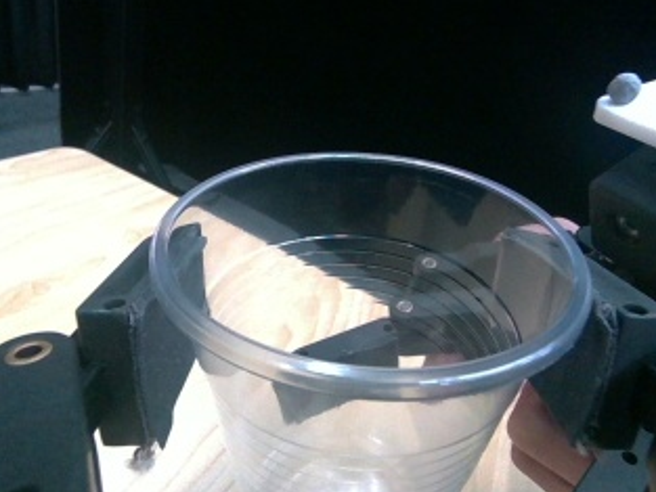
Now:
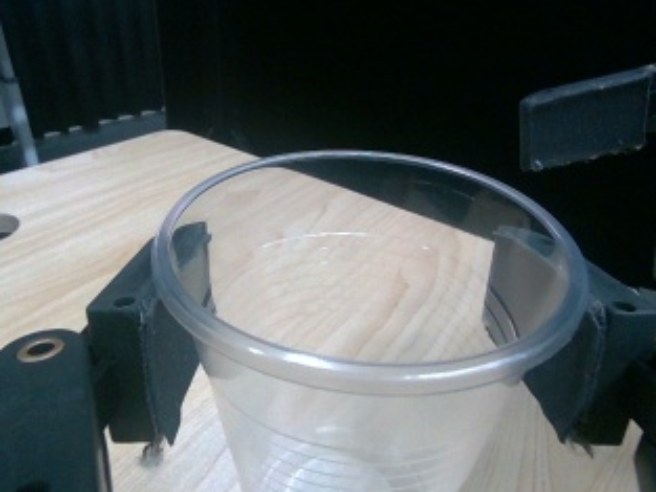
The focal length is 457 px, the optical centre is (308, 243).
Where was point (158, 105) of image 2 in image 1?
[50, 81]
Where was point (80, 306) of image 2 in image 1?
out of view
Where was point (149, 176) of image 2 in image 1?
[46, 203]
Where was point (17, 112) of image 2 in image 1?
out of view
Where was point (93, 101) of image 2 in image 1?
out of view
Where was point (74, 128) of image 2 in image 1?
out of view
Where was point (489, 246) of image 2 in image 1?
moved
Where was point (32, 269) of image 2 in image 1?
out of view
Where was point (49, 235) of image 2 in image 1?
out of view
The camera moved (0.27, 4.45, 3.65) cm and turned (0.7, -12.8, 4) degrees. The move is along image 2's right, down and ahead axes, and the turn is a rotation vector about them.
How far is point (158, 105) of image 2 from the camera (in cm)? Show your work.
Match in image 1: (50, 81)
Lens distortion: small
Corrected for the turn = (50, 81) rotated by (-0.7, 12.8, -4) degrees = (163, 115)
Parallax in y = 115 - 105 = 10 px
Pixels from centre = 115 - 243 = -128 px
Depth = (focal length × move down - pixels from centre × move ahead) / parallax = (457 × 4.45 - (-128) × 3.65) / 10 = (2033.65 - (-467.2)) / 10 = 2500.85 / 10 = 250.1 cm
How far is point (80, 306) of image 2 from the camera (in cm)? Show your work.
Match in image 1: out of view, so can't triangulate
Depth by eye ≈ 26.8 cm
